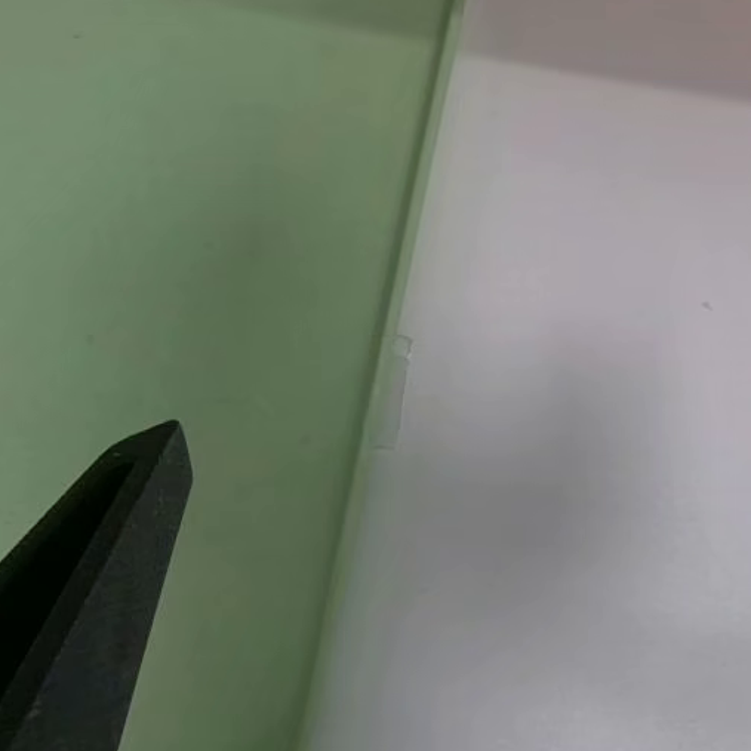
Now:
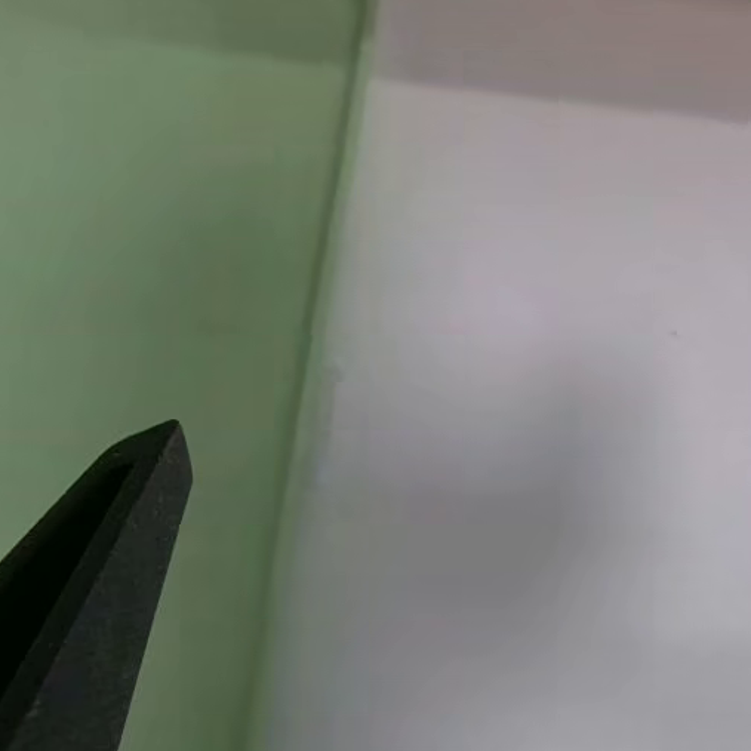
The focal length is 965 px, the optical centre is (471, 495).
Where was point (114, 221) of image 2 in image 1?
[198, 181]
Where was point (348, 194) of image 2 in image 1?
[428, 168]
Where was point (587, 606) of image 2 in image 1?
[641, 584]
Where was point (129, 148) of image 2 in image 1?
[216, 111]
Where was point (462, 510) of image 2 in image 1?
[524, 483]
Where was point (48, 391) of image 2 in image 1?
[126, 344]
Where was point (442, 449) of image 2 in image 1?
[507, 422]
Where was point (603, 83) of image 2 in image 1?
[685, 71]
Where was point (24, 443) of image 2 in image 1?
[100, 393]
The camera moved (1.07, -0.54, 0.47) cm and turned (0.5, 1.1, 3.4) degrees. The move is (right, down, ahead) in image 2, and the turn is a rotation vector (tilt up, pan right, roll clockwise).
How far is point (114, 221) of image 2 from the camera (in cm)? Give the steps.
Match in image 1: (198, 181)
Lens distortion: small
Corrected for the turn = (198, 181) rotated by (-0.5, -1.1, -3.4) degrees = (161, 206)
Parallax in x = 161 - 114 = 47 px
Pixels from centre = 161 - 471 = -310 px
Depth = (focal length * move right - pixels from centre * move ahead) / parallax = (965 * 1.07 - (-310) * 0.47) / 47 = (1032.55 - (-145.7)) / 47 = 1178.25 / 47 = 25.1 cm
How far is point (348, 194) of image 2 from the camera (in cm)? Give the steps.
Match in image 1: (428, 168)
Lens distortion: small
Corrected for the turn = (428, 168) rotated by (-0.5, -1.1, -3.4) degrees = (391, 181)
Parallax in x = 391 - 348 = 43 px
Pixels from centre = 391 - 471 = -80 px
Depth = (focal length * move right - pixels from centre * move ahead) / parallax = (965 * 1.07 - (-80) * 0.47) / 43 = (1032.55 - (-37.6)) / 43 = 1070.15 / 43 = 24.9 cm
